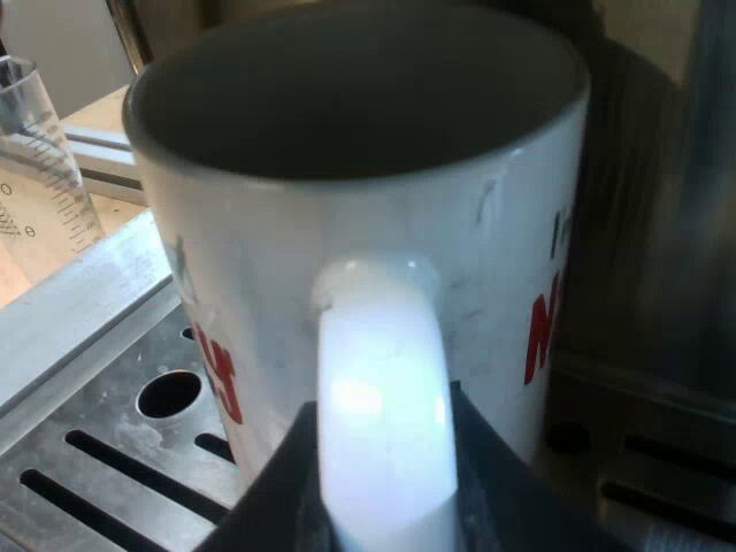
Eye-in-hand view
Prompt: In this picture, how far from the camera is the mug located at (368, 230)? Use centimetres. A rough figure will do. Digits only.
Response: 10

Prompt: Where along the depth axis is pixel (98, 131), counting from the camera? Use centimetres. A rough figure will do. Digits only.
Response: 46

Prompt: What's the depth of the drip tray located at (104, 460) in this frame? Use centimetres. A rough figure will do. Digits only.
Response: 20

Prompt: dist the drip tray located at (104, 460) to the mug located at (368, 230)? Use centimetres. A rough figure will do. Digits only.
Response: 13

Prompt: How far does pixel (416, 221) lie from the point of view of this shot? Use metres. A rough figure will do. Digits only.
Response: 0.10

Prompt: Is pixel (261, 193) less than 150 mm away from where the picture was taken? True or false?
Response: true

